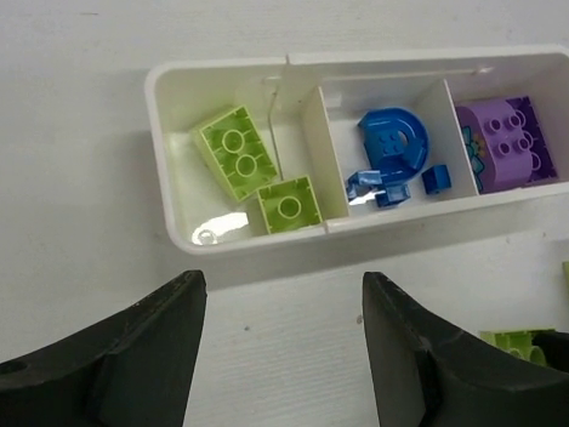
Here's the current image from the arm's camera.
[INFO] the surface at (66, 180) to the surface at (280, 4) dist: 0.186m
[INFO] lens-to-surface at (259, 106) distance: 0.287m
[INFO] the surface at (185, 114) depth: 0.276m
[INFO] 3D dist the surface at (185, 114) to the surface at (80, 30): 0.089m
